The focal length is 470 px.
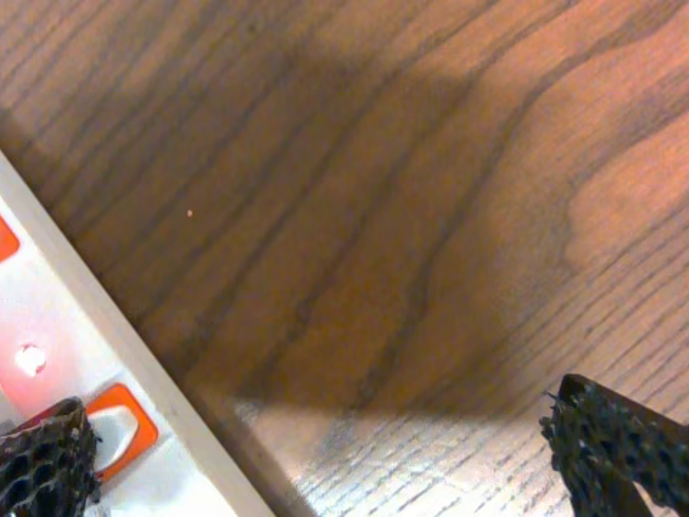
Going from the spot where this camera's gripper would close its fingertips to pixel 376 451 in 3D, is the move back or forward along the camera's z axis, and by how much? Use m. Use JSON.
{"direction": "forward", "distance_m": 0.025}

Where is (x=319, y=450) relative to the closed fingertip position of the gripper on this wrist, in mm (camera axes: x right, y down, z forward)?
(2, 15, 25)

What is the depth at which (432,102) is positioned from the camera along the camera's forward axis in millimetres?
123

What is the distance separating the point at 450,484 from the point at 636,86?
0.365 feet

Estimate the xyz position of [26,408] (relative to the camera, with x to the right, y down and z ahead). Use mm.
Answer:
(-69, 32, 94)

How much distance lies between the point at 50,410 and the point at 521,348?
109mm

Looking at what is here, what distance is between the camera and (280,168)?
0.400 ft

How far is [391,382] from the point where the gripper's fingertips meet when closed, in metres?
0.033

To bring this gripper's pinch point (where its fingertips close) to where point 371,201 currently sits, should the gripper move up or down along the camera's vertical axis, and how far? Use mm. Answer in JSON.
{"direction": "up", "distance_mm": 49}

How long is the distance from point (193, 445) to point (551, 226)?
4.04 inches

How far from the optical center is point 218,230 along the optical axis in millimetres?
121

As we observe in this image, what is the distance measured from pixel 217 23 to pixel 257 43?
1.3cm

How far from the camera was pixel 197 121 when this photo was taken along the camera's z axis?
0.122 m

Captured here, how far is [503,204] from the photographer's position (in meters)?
0.122

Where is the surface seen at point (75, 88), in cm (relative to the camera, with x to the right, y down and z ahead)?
(-7.5, -4.7, 12.2)

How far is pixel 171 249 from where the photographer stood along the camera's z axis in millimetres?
121

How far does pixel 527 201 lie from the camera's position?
0.123 m

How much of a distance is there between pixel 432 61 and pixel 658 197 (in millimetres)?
66

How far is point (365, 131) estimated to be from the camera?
4.83 inches

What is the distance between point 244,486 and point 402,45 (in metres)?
0.120

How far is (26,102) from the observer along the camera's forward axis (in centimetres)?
12.2

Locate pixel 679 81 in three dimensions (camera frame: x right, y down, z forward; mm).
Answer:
(84, -45, 124)
